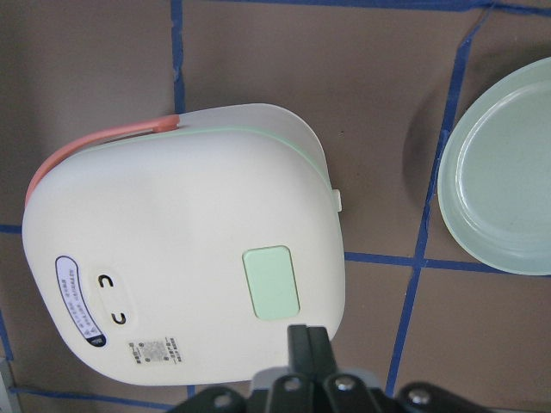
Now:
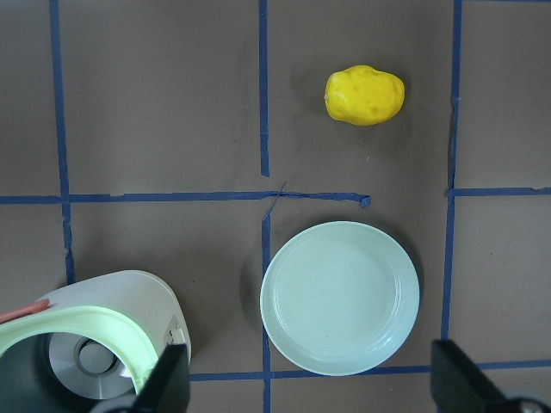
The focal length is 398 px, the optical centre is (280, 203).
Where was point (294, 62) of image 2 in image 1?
out of view
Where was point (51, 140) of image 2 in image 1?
out of view
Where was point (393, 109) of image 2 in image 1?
out of view
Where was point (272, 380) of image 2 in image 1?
[423, 269]
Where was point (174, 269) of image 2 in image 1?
[318, 112]
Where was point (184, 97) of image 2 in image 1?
out of view
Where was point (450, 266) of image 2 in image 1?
out of view
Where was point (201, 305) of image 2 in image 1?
[348, 165]
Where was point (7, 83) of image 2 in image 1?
out of view
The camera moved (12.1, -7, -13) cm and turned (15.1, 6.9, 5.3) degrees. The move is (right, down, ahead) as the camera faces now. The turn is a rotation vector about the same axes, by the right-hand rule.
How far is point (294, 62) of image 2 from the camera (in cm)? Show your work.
Match in image 1: out of view, so can't triangulate
Depth ≈ 47.9 cm
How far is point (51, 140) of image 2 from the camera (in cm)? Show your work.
Match in image 1: out of view, so can't triangulate
Depth ≈ 47.7 cm
